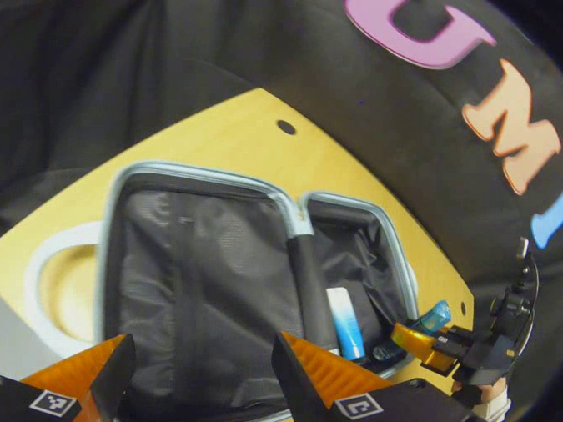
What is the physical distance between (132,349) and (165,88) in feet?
2.778

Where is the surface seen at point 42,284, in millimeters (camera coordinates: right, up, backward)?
(-202, -71, -152)

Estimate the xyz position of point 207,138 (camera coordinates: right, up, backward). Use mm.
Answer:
(-109, 129, -388)

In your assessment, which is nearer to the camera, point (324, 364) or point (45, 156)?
point (324, 364)

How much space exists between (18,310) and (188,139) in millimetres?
331

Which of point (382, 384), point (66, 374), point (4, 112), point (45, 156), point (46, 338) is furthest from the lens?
point (45, 156)

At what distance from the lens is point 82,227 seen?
0.192 metres

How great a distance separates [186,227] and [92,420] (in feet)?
0.643

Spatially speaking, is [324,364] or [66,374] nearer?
[66,374]

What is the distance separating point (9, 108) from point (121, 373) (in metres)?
0.731

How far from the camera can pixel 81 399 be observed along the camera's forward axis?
0.152 ft

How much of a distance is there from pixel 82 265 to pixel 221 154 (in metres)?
0.267

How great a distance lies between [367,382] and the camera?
83 mm

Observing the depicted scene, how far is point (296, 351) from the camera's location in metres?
0.113

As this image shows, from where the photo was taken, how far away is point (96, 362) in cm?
7.4

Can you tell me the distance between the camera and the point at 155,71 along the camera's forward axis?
2.132 ft

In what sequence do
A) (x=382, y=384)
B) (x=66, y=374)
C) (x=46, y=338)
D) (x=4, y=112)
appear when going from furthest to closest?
(x=4, y=112) → (x=46, y=338) → (x=382, y=384) → (x=66, y=374)

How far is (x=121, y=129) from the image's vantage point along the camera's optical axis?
766mm

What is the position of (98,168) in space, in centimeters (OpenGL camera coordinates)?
(-20.4, 6.1, -25.0)

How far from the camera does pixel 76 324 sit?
0.506 ft

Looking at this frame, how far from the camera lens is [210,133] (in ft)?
1.315

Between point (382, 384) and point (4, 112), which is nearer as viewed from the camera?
point (382, 384)

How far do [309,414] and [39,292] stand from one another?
232 mm
